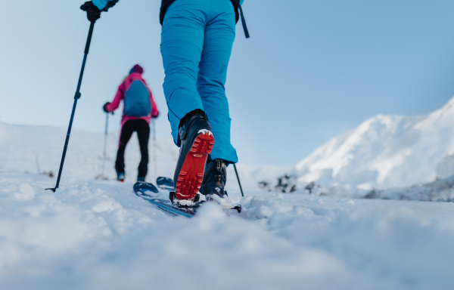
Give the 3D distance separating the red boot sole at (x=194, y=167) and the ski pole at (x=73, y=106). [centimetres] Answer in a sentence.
A straight line from the red boot sole at (x=194, y=167) to the ski pole at (x=73, y=106) would be 109.8 centimetres long.
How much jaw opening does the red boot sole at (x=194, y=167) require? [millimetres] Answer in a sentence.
The red boot sole at (x=194, y=167) has a width of 93 millimetres.
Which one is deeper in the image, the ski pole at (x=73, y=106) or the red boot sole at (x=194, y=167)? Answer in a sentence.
Between the red boot sole at (x=194, y=167) and the ski pole at (x=73, y=106), the object deeper in the scene is the ski pole.
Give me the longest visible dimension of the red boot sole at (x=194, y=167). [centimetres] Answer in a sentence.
The estimate for the length of the red boot sole at (x=194, y=167) is 30.6 centimetres.
